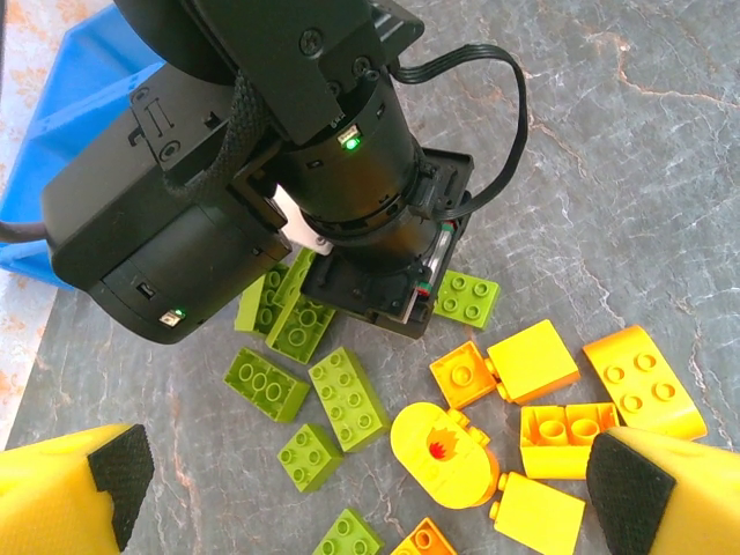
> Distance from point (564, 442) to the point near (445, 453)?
about 2.5 inches
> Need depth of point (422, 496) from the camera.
about 11.0 inches
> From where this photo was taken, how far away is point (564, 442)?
about 9.2 inches
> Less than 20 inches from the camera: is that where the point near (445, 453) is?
yes
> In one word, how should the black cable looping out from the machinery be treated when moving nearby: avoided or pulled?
Avoided
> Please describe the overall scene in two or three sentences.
A black robotic device with small green lights extends over a grey, veined surface scattered with green and yellow-orange toy bricks. A blue container is partly visible behind it at the upper left. Two yellow gripper fingers with dark pads enter the view from the lower left and lower right.
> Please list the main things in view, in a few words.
Robot arm, toy bricks, blue container, gripper fingers
